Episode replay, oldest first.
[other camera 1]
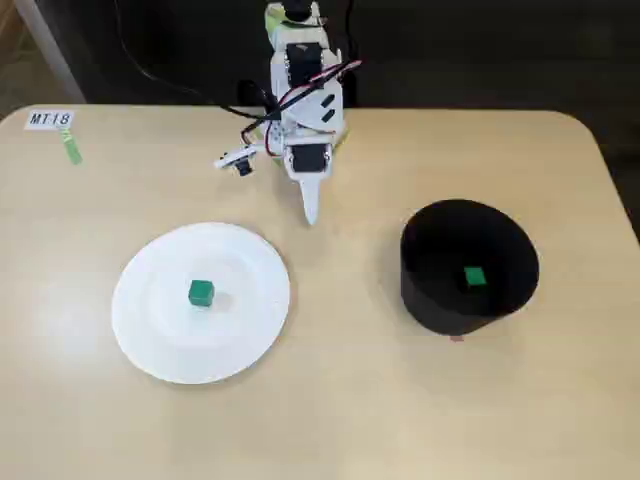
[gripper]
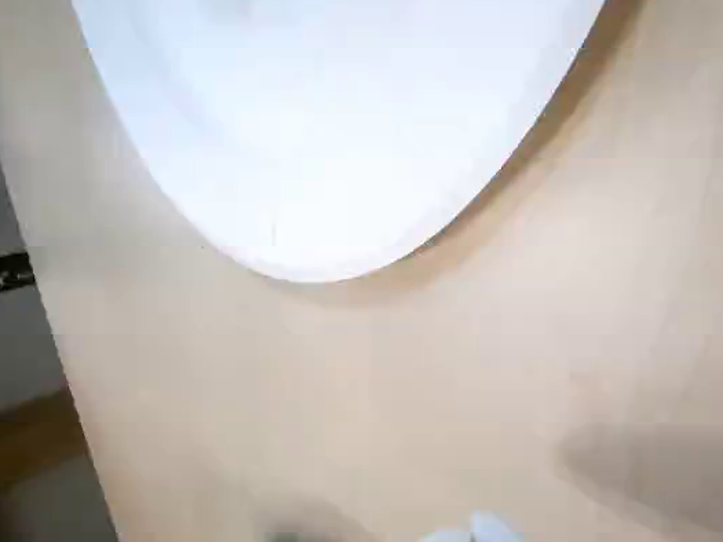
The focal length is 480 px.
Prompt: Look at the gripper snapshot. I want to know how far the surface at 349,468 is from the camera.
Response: 14.5 centimeters

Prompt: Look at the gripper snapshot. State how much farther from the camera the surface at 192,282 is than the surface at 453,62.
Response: 9.1 centimeters

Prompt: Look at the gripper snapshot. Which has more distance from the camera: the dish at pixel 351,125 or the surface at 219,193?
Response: the surface at 219,193

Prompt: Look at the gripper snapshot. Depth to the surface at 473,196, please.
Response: 8.9 centimeters

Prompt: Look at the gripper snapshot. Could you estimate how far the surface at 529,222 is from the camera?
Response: 9.5 centimeters

